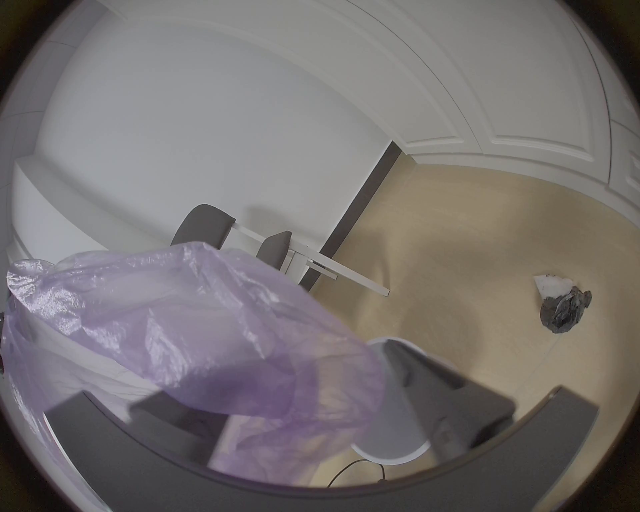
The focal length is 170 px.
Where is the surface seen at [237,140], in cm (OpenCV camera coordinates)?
(-40.1, -55.9, 68.8)

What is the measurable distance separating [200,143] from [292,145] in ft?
1.515

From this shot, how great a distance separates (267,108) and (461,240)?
98.4 centimetres

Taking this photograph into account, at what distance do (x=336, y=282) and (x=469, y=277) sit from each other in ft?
2.083

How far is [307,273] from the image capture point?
1.085m

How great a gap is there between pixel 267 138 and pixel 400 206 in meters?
0.717

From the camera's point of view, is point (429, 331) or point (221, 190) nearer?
point (429, 331)

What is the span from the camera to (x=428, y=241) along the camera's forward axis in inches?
21.69

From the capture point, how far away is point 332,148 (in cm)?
81.2

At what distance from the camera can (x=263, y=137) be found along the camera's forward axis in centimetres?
71.3

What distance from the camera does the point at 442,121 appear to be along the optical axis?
14.65 inches

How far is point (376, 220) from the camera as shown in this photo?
85.9cm

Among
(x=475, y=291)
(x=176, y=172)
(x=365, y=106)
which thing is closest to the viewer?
(x=475, y=291)

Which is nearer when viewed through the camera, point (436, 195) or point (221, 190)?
point (436, 195)

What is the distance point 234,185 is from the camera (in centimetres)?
77.6

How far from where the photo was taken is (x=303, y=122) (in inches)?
28.51

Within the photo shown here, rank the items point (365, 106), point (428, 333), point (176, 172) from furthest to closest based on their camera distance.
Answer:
point (176, 172)
point (365, 106)
point (428, 333)

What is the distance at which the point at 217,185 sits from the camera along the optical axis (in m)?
0.753

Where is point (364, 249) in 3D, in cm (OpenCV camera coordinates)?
(22.0, -3.6, 84.7)

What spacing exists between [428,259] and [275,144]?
2.755 ft

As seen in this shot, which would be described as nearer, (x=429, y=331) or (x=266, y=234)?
(x=429, y=331)

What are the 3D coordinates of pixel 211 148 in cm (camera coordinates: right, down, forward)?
(-53.2, -52.6, 66.7)

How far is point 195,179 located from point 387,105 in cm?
91.5
